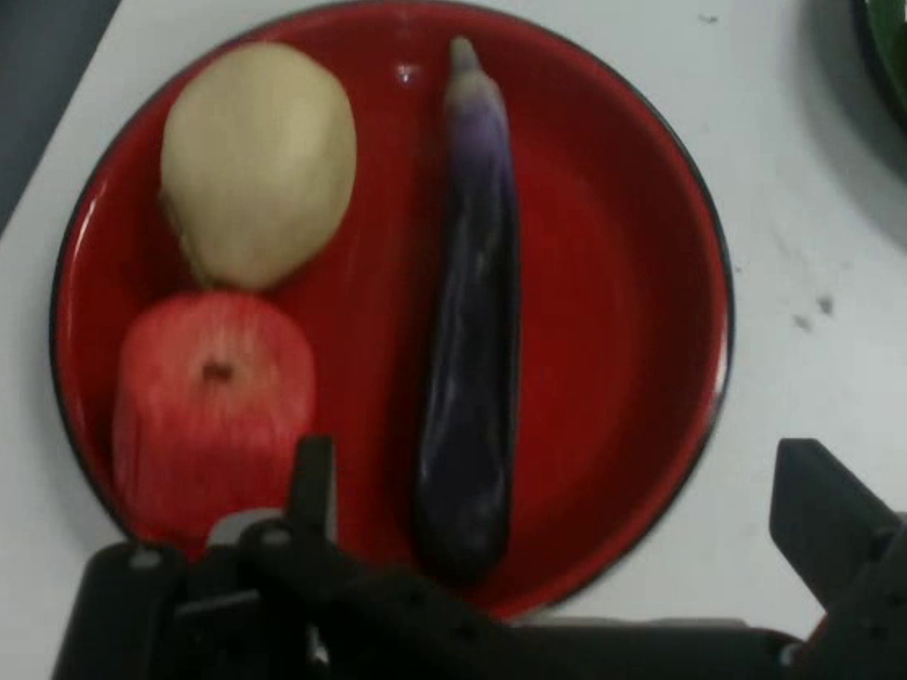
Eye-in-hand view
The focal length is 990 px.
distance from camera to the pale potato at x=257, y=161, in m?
0.346 metres
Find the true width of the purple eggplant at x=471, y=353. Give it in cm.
2.9 centimetres
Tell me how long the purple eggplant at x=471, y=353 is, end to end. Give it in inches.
7.5 inches
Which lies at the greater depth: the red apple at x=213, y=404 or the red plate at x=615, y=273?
the red plate
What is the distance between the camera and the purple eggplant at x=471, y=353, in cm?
34.7 centimetres
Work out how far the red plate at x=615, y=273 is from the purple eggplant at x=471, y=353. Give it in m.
0.070 metres
